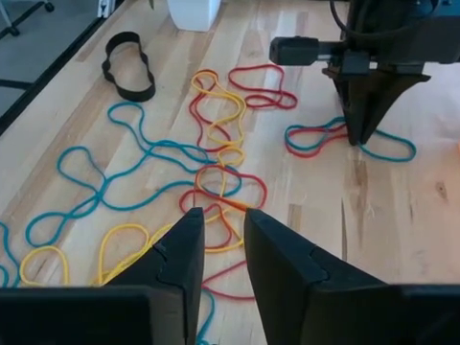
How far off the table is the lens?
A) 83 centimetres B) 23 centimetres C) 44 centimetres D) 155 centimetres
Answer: B
